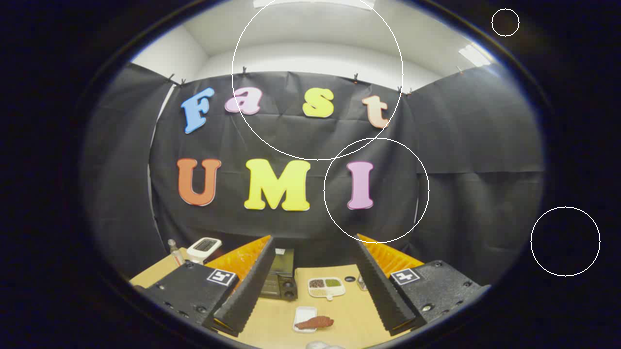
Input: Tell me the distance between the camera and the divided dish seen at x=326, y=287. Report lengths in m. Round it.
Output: 0.53
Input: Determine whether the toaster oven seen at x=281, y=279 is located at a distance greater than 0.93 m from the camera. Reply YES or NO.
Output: NO
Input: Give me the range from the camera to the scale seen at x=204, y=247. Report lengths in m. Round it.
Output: 0.54
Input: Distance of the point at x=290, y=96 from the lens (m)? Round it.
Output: 0.84
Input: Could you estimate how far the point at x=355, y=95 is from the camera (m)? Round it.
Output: 0.91
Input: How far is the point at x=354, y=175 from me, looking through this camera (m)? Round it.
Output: 0.86
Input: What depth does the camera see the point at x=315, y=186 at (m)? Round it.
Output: 0.85
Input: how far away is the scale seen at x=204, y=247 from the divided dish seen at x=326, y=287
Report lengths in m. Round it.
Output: 0.62
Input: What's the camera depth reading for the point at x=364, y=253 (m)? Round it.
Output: 0.11
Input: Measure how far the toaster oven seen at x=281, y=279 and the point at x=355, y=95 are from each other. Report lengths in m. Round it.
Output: 1.22
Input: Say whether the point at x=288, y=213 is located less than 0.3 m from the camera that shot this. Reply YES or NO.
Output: NO
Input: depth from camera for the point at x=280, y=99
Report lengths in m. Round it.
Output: 0.83
